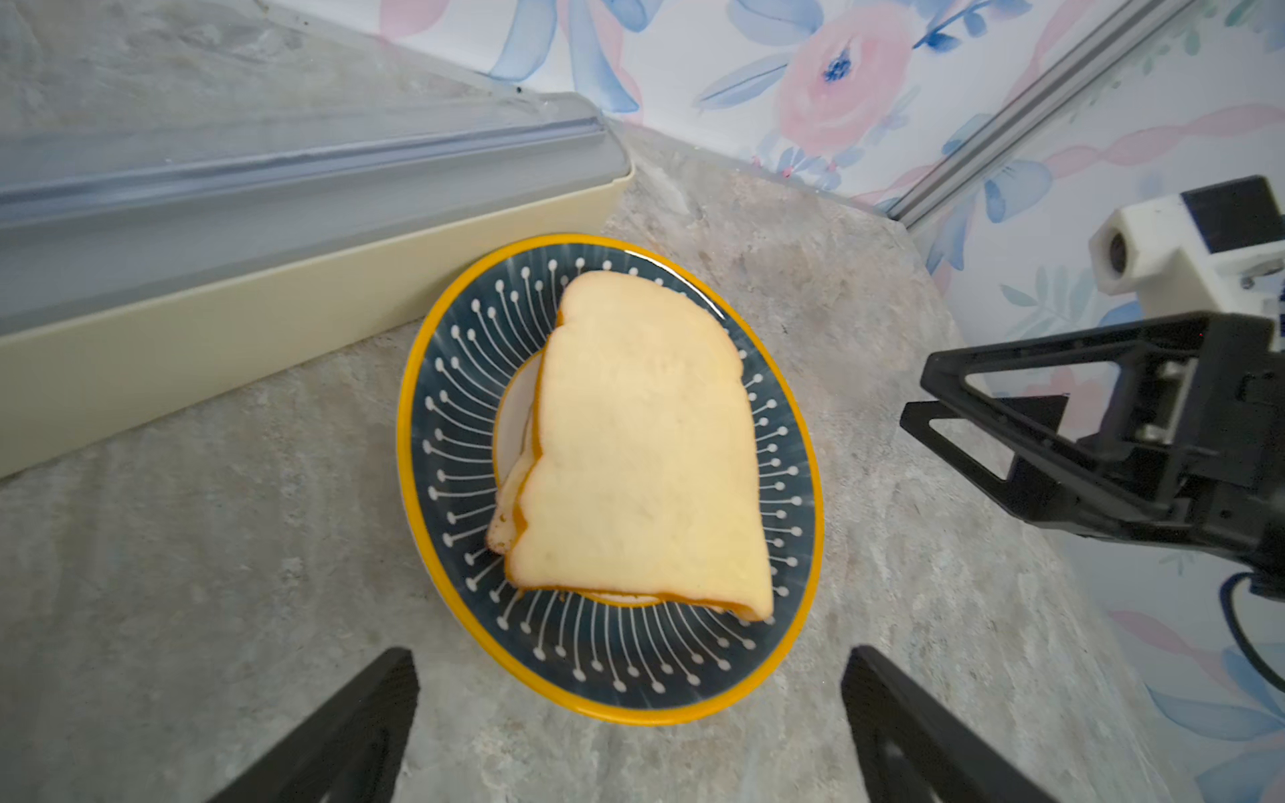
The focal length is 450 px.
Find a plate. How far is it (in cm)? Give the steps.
Location: (636, 664)
Edges: (494, 252), (722, 708)
Apparent span = √((722 − 494)² + (708 − 252)²) = 510 px
Physical span ≈ 19.4 cm
Distance from the camera = focal length × physical span ÷ apparent span = 450 × 19.4 ÷ 510 = 17.1 cm
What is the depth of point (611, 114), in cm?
37.3
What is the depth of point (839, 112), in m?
0.445
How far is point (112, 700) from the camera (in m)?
0.122
